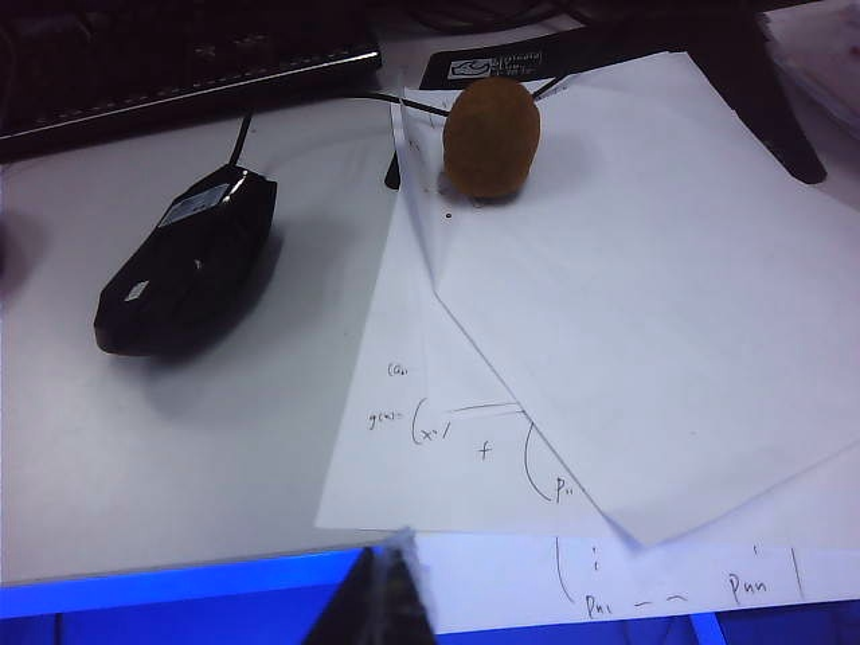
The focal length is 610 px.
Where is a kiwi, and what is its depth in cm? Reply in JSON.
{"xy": [493, 136], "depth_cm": 31.4}
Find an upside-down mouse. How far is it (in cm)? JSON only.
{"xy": [188, 262], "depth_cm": 26.0}
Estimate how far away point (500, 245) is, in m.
0.321
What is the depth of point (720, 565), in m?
0.194
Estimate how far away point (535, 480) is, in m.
0.222
